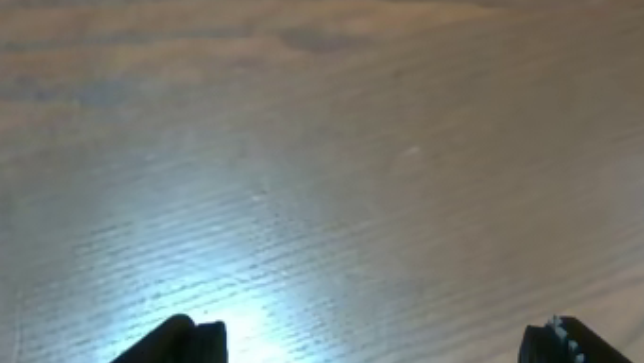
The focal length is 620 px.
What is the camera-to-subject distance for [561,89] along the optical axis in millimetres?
298

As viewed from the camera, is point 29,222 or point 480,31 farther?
point 480,31

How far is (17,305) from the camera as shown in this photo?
0.795 feet

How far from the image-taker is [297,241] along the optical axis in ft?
0.892

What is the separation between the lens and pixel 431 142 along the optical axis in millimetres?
281

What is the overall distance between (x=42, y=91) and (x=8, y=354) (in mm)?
100

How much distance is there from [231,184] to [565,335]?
0.185 metres

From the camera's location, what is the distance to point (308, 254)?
0.275m

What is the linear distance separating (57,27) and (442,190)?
0.175 meters

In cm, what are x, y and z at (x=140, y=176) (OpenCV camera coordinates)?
(-6.9, -0.2, 24.4)

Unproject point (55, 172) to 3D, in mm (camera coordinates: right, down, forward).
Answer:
(-97, -4, 235)

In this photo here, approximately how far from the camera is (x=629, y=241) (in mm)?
337

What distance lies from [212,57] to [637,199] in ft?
0.802

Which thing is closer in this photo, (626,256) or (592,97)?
(592,97)

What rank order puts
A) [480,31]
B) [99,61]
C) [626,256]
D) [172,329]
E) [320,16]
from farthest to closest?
[626,256] > [480,31] > [320,16] > [99,61] > [172,329]

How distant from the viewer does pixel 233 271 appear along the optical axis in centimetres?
26.6

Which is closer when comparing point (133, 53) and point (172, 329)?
point (172, 329)

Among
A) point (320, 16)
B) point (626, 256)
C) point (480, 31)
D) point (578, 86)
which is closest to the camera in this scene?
point (320, 16)

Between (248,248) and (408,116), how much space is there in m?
0.091

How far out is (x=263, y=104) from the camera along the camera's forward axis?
0.252 metres

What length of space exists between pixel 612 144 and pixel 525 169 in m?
0.057

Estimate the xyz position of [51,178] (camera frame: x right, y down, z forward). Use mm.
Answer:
(-99, -2, 235)

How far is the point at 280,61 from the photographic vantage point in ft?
0.820
